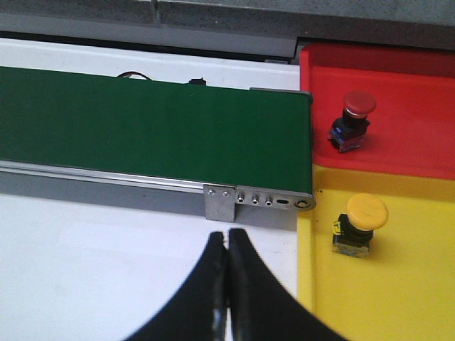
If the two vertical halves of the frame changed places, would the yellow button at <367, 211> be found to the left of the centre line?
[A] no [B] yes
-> B
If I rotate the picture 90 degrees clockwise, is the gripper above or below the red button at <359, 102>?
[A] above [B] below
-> A
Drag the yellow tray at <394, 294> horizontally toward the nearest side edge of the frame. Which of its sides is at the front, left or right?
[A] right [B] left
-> A
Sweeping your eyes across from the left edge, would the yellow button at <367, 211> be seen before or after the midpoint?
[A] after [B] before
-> A
